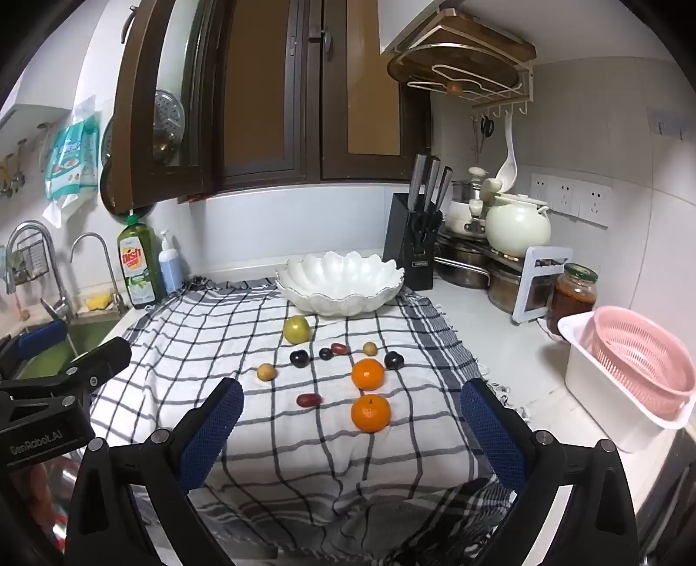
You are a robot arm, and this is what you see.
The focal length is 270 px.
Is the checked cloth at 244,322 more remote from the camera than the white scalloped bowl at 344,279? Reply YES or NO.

NO.

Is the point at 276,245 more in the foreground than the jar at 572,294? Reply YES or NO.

NO.

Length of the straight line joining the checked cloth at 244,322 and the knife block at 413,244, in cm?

41.9

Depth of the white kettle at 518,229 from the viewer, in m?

0.452

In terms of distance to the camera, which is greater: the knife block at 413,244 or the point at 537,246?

knife block at 413,244

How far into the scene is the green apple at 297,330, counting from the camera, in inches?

17.1

